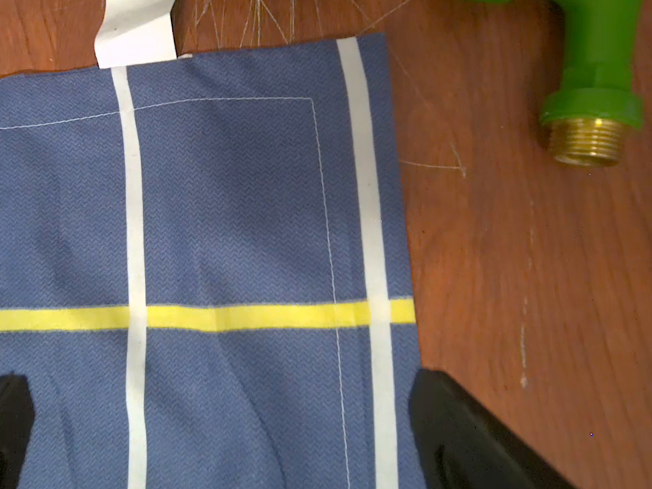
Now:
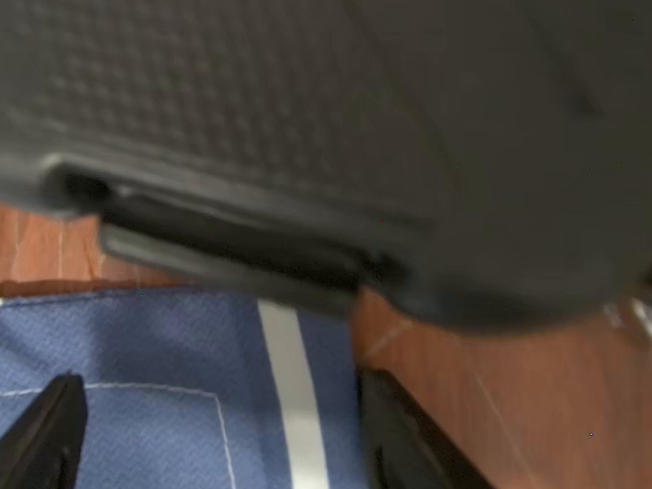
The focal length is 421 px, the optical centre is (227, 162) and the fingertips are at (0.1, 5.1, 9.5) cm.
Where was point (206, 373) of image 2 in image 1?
[307, 87]
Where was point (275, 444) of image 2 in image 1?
[344, 123]
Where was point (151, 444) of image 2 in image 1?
[271, 131]
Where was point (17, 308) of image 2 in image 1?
[201, 57]
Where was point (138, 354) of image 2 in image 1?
[268, 81]
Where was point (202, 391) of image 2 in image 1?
[303, 97]
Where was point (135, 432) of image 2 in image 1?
[263, 124]
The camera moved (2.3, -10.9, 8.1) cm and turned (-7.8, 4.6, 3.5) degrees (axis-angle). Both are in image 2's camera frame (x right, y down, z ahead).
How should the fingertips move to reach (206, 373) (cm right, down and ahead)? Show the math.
Match in image 1: (307, 87)
Lens distortion: small
Corrected for the turn = (307, 87) rotated by (7.8, -4.6, -3.5) degrees = (268, 23)
Shift in y = 23 - 373 = -350 px
Pixels from centre = 23 - 162 = -139 px
Depth = (focal length * move down - pixels from centre * move ahead) / shift = (421 * (-10.9) - (-139) * 8.1) / (-350) = (-4588.9 - (-1125.9)) / (-350) = -3463 / (-350) = 9.9 cm
Right of the camera: about -0.5 cm
Down from the camera: about 4.6 cm
From the fingertips = (right, down, depth) - fingertips = (-0.5, 4.6, 9.9) - (0.1, 5.1, 9.5) = (-0.6, -0.5, 0.4) cm
Between the fingers? maybe
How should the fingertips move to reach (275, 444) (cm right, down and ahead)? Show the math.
Match in image 1: (344, 123)
Lens distortion: small
Corrected for the turn = (344, 123) rotated by (7.8, -4.6, -3.5) degrees = (306, 59)
Shift in y = 59 - 444 = -385 px
Pixels from centre = 59 - 162 = -103 px
Depth = (focal length * move down - pixels from centre * move ahead) / shift = (421 * (-10.9) - (-103) * 8.1) / (-385) = (-4588.9 - (-834.3)) / (-385) = -3754.6 / (-385) = 9.8 cm
Right of the camera: about 1.1 cm
Down from the camera: about 6.1 cm
From the fingertips = (right, down, depth) - fingertips = (1.1, 6.1, 9.8) - (0.1, 5.1, 9.5) = (1.0, 1.0, 0.3) cm
Between the fingers? maybe
